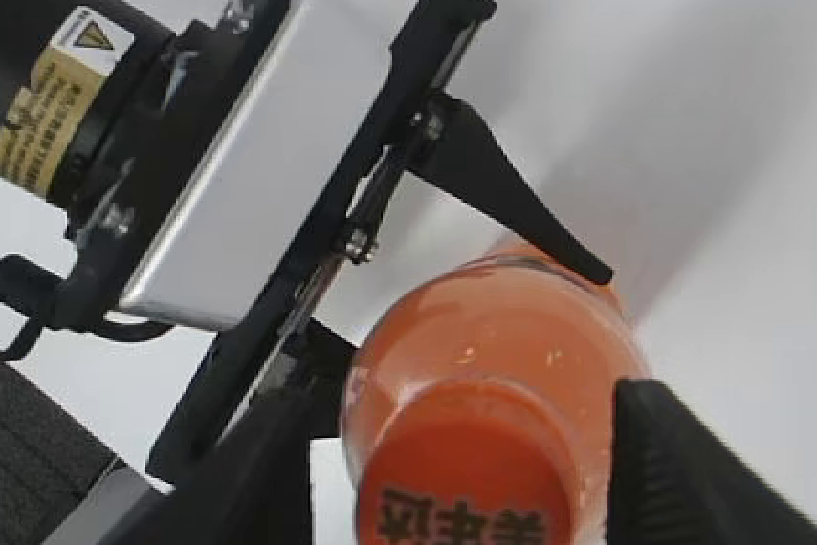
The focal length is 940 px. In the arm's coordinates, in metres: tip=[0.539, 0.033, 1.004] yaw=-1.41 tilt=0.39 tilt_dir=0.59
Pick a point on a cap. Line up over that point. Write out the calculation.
Cap: pixel (465, 536)
Going straight down, the gripper lands at: (462, 455)
Error right in the picture ≈ 0.001 m
Error up in the picture ≈ -0.009 m
Picture right, in the arm's axes = (cos(yaw), sin(yaw)) = (cos(-1.41), sin(-1.41)) = (0.160, -0.987)
Picture up, in the arm's axes = (-sin(yaw), cos(yaw)) = (0.987, 0.160)
Move = error right * picture right + error up * picture up = 0.001 * (0.160, -0.987) + (-0.009) * (0.987, 0.160) = (-0.009, -0.002) m
Target = tip + move = (0.539, 0.033) + (-0.009, -0.002) = (0.530, 0.031) m
Length of the move = sqrt((-0.009)^2 + (-0.002)^2) = 0.009 m
Lined up before moving (within 0.02 m)? 0.009 < 0.02, so yes
